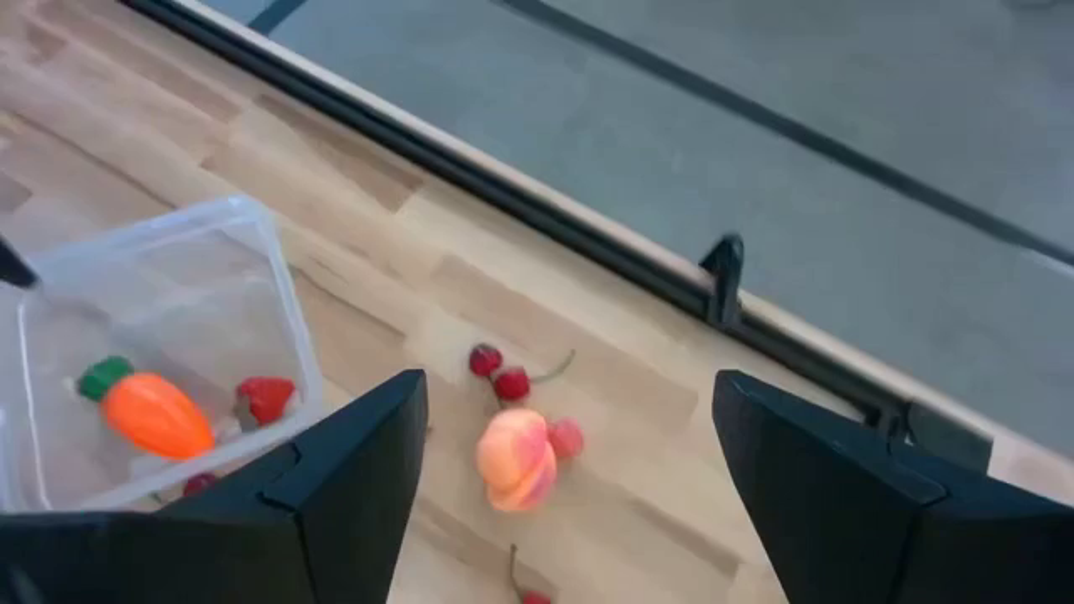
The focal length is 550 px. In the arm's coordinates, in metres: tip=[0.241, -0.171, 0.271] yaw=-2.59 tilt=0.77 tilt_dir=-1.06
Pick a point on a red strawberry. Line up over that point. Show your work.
Red strawberry: at (265, 398)
Where the gripper would land: (535, 495)
Offset right in the picture ≈ -0.186 m
Offset up in the picture ≈ 0.063 m
Picture right, in the arm's axes = (cos(yaw), sin(yaw)) = (cos(-2.59), sin(-2.59)) = (-0.852, -0.524)
Picture up, in the arm's axes = (-sin(yaw), cos(yaw)) = (0.524, -0.852)
Move = offset right · picture right + offset up · picture up = -0.186 · (-0.852, -0.524) + 0.063 · (0.524, -0.852) = (0.191, 0.044) m
Goal = tip + move = (0.241, -0.171) + (0.191, 0.044) = (0.432, -0.127) m
Distance to move = √(0.191² + 0.044²) = 0.196 m
Lined up to begin with (within 0.02 m)? 0.196 ≥ 0.02, so no
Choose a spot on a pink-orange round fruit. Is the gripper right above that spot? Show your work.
Pink-orange round fruit: at (514, 457)
Where the gripper would land: (535, 495)
Offset right in the picture ≈ -0.013 m
Offset up in the picture ≈ 0.022 m
Picture right, in the arm's axes = (cos(yaw), sin(yaw)) = (cos(-2.59), sin(-2.59)) = (-0.852, -0.524)
Picture up, in the arm's axes = (-sin(yaw), cos(yaw)) = (0.524, -0.852)
Move = offset right · picture right + offset up · picture up = -0.013 · (-0.852, -0.524) + 0.022 · (0.524, -0.852) = (0.023, -0.012) m
Goal = tip + move = (0.241, -0.171) + (0.023, -0.012) = (0.264, -0.183) m
Distance to move = √(0.023² + (-0.012)²) = 0.026 m
Lined up (within 0.02 m)? 0.026 ≥ 0.02, so no
